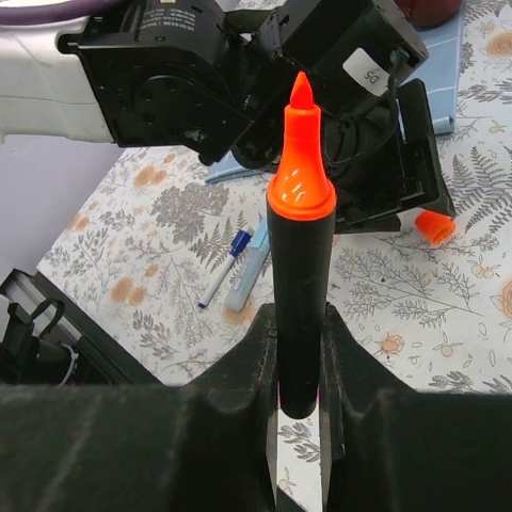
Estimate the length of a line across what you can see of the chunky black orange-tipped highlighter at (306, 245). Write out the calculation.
True size ≈ 1.5 cm
Edges: (270, 245), (331, 245)
Size in the image = 331 - 270 = 61 px
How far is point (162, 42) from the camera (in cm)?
19.0
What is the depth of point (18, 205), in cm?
71.9
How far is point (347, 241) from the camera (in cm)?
44.4
